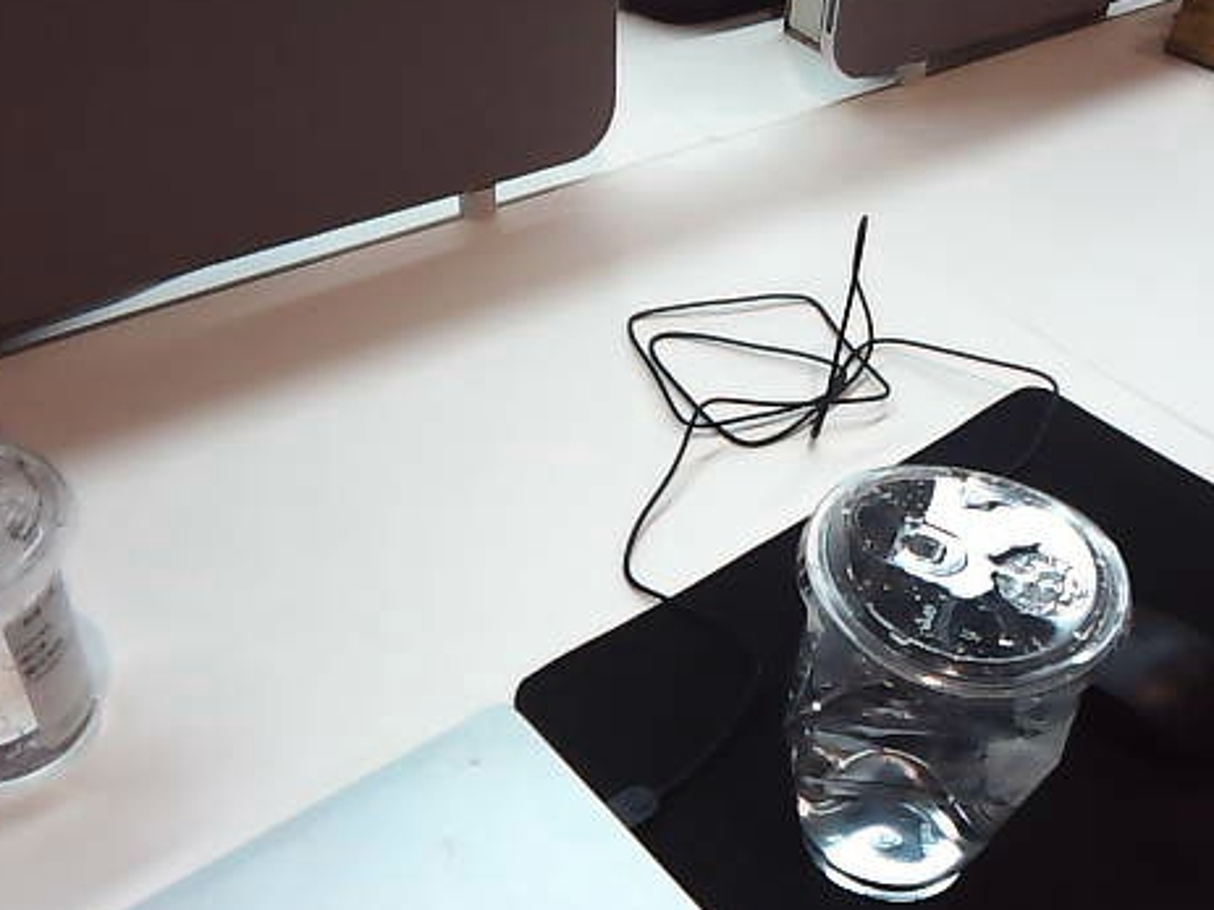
(1) width of the coffee cup more than 20 centimetres? Reply YES or NO.
Solution: NO
(2) Determine whether the coffee cup must move left or right to become horizontally centred in the image.
Solution: left
